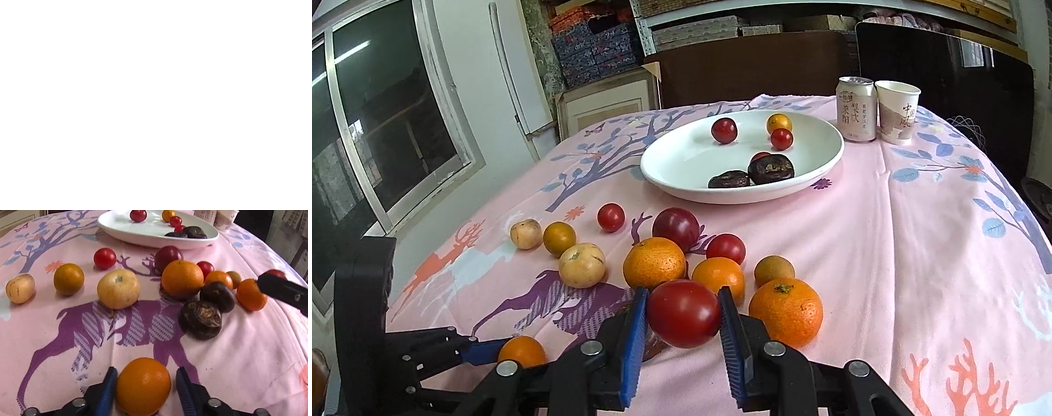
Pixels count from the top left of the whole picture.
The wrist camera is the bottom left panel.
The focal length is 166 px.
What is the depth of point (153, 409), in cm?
9.9
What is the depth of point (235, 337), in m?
0.160
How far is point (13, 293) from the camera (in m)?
0.143
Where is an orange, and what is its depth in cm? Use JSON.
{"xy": [143, 387], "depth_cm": 9.8}
